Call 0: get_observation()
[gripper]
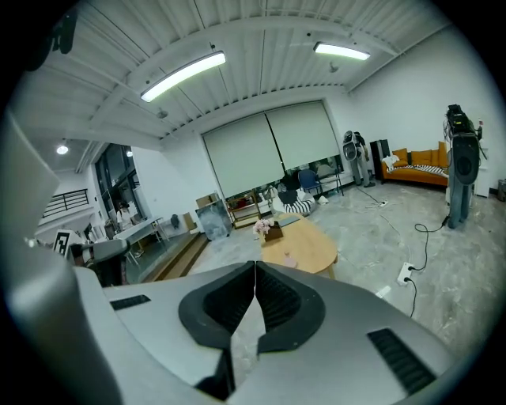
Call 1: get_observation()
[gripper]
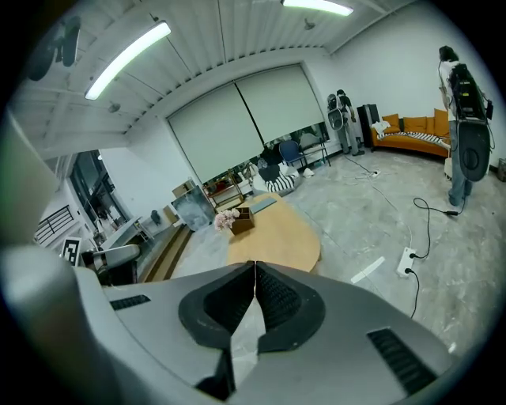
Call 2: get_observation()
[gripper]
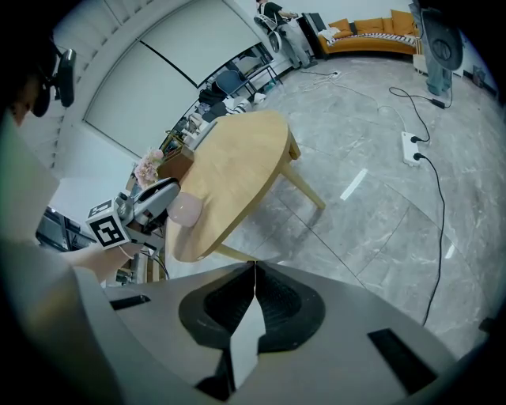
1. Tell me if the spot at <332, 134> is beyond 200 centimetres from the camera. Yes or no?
no
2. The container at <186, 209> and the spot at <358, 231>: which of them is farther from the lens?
spot at <358, 231>
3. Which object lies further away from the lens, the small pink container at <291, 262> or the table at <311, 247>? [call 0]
table
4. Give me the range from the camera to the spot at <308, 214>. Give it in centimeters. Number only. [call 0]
223
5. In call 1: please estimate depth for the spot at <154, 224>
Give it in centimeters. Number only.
262
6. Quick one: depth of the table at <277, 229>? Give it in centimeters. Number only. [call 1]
71
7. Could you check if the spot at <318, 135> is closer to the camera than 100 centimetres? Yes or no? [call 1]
no
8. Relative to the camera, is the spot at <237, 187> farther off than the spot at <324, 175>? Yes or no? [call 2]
no
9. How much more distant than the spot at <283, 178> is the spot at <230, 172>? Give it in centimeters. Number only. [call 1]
40
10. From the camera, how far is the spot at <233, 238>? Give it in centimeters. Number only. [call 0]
242
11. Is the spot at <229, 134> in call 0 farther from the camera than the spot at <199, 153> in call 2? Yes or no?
yes
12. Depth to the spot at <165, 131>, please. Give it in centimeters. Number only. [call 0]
233
